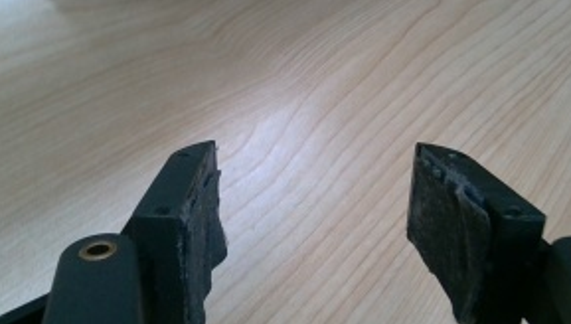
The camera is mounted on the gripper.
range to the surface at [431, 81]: 0.220 m
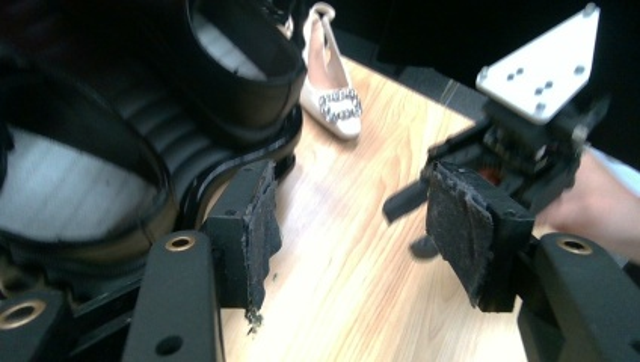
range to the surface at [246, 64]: 0.292 m
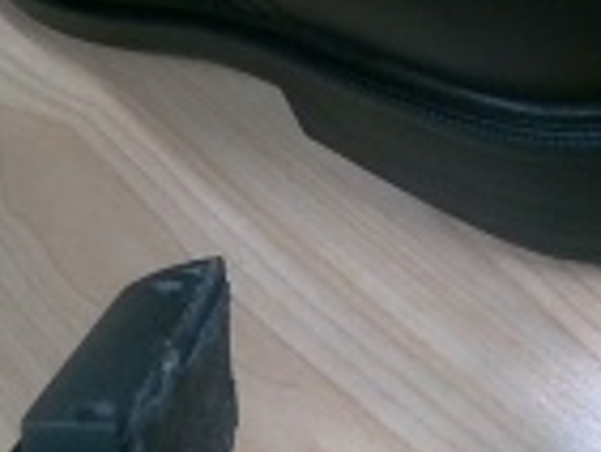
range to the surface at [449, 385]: 0.158 m
